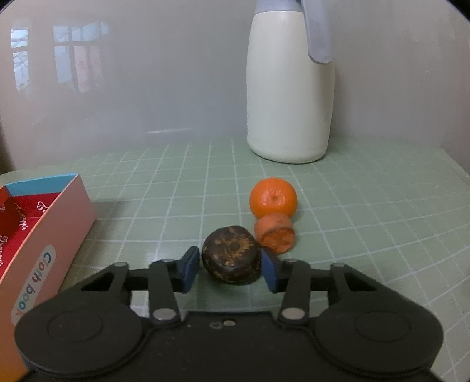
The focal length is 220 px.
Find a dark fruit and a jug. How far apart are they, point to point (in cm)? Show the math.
Dark fruit: pixel (232, 254), depth ≈ 13.7 cm
Jug: pixel (289, 88), depth ≈ 22.5 cm
Difference across the image ≈ 17.9 cm
Depth difference = 22.5 - 13.7 = 8.8 cm
Distance = √(difference across the image² + depth difference²) = √(17.9² + 8.8²) = 19.9 cm
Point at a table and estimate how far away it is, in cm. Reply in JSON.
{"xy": [367, 223], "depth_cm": 18.3}
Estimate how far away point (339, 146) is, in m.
0.34
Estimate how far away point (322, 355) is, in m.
0.04
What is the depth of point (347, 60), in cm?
29.1
